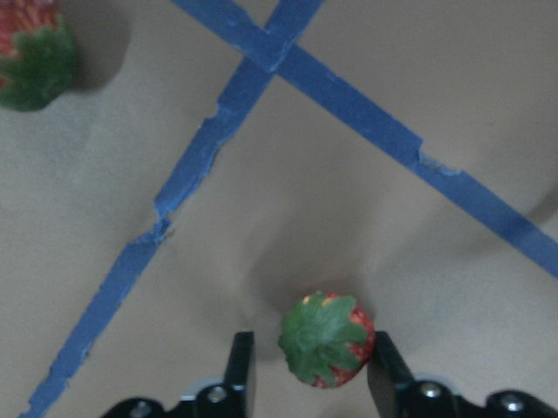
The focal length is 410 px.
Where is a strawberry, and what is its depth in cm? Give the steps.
Location: (326, 340)
Edge pixels: (292, 372), (358, 306)
Span in the image = √((358 - 292)² + (372 - 306)²) = 93 px
Actual span ≈ 2.9 cm
Distance from the camera = focal length × actual span / span in the image = 410 × 2.9 / 93 = 12.8 cm
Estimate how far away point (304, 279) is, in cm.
14.4
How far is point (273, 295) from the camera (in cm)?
14.6
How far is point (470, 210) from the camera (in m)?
0.13
